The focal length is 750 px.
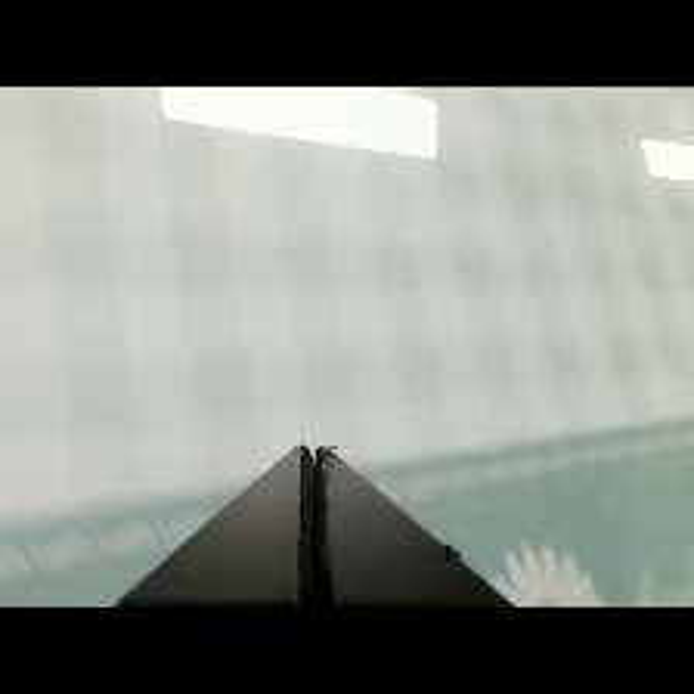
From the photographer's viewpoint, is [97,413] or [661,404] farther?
[661,404]

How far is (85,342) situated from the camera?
423mm

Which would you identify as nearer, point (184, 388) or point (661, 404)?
point (184, 388)

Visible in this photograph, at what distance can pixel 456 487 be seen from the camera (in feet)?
1.735

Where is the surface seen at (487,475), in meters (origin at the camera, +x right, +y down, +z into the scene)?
(0.120, 0.085, 0.545)

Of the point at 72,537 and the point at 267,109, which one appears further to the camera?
the point at 267,109

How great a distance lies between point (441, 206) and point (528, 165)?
120 mm

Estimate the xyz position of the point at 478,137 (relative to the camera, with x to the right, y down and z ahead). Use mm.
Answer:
(131, -187, 628)

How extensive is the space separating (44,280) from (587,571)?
43.8 cm

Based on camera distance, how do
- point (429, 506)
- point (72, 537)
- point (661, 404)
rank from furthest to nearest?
point (661, 404)
point (429, 506)
point (72, 537)

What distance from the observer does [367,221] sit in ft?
1.786

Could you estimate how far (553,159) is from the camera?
67.5cm

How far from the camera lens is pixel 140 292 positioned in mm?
445

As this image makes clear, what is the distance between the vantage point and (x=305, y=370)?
49.1 centimetres

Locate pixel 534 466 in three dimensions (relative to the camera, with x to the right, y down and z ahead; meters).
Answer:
(0.162, 0.082, 0.570)

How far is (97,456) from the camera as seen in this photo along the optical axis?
41.2 cm

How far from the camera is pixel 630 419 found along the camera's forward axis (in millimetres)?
638

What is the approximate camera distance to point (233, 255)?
0.483m

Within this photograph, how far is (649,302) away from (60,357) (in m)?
0.535

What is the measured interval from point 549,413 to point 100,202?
37.3 cm

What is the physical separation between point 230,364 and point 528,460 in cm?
24.9

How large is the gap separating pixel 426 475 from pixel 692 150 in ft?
1.756

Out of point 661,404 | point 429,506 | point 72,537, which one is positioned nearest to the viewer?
point 72,537
